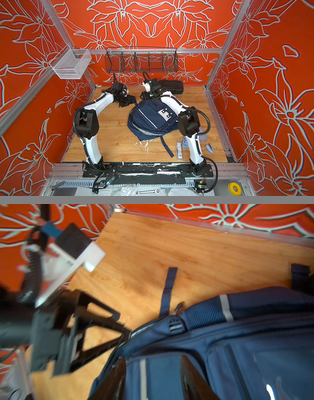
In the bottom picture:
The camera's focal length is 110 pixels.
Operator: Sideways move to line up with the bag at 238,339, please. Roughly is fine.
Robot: 13 centimetres to the right
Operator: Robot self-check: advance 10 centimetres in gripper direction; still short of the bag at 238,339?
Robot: nope
